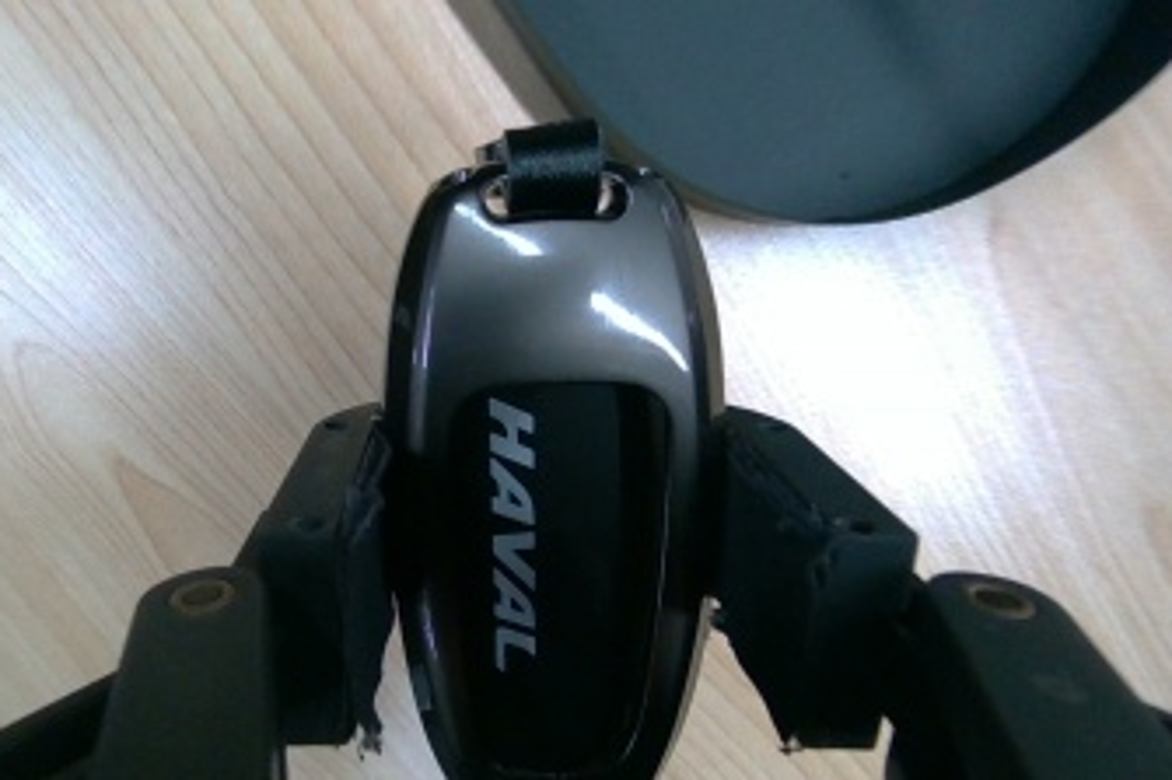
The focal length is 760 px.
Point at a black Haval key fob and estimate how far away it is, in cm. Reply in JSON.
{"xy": [551, 376], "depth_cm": 8.2}
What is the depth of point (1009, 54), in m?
0.18
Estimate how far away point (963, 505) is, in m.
0.21
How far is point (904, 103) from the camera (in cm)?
18.6
